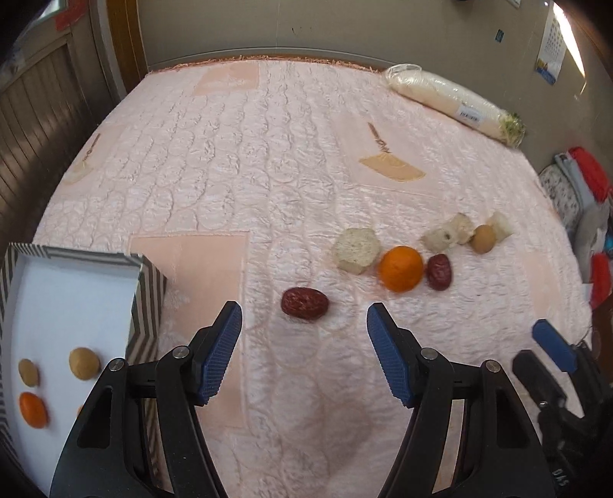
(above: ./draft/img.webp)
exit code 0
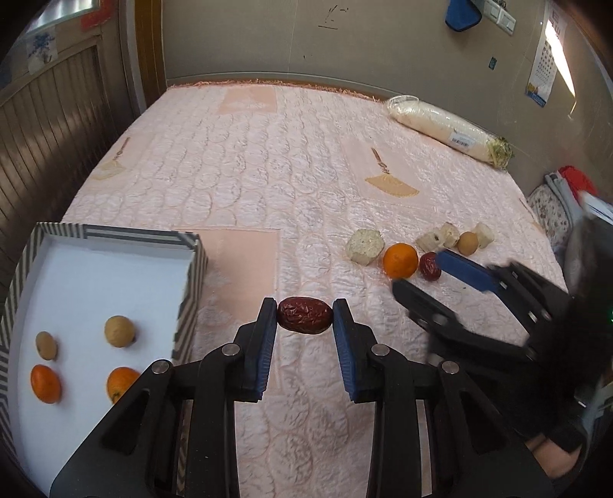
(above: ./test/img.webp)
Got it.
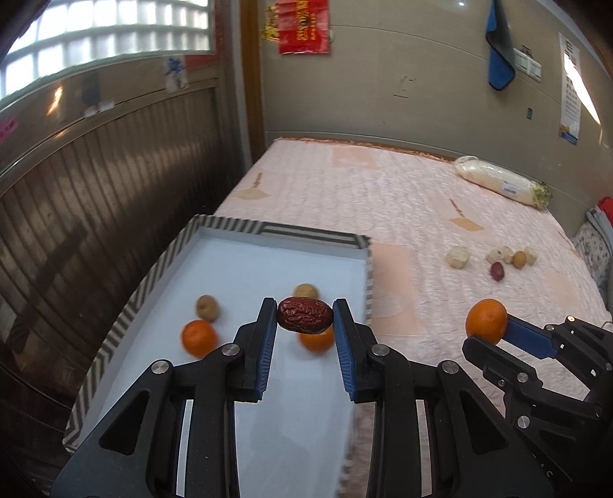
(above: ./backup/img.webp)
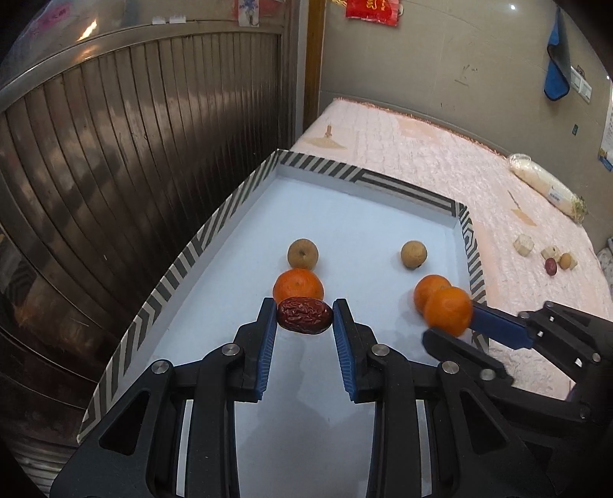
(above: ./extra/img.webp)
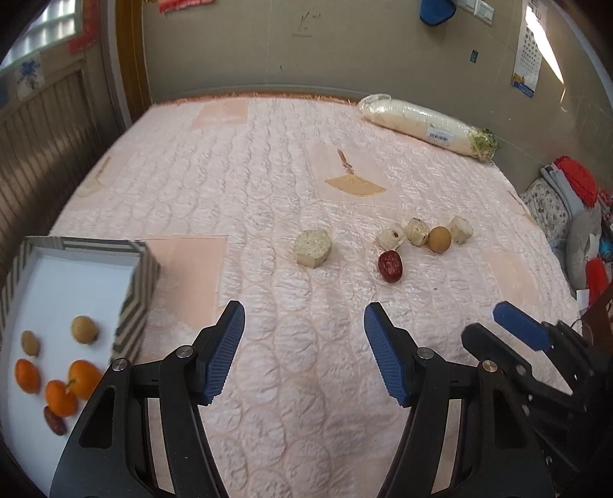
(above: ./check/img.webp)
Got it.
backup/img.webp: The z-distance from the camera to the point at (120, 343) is 164mm.
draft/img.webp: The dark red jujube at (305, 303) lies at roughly 133mm from the camera.
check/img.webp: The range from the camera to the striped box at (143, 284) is 146mm.
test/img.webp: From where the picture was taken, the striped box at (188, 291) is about 134mm away.
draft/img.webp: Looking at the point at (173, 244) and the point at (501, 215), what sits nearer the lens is the point at (173, 244).
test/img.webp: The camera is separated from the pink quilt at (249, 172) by 246mm.
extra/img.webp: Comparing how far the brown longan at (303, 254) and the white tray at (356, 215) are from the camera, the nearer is the brown longan.
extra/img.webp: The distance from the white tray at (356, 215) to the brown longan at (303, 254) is 90mm.
